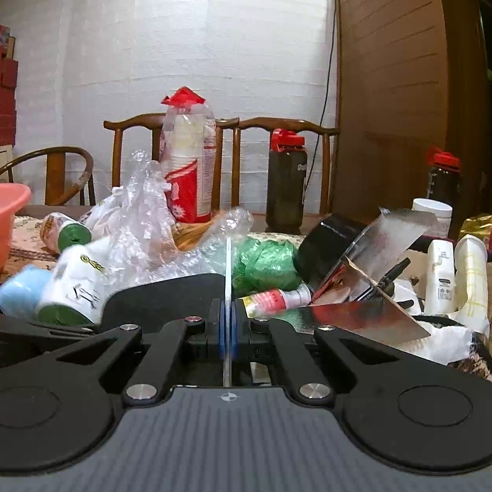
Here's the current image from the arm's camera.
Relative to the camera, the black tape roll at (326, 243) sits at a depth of 25 centimetres.
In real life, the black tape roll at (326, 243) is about 7 centimetres long.
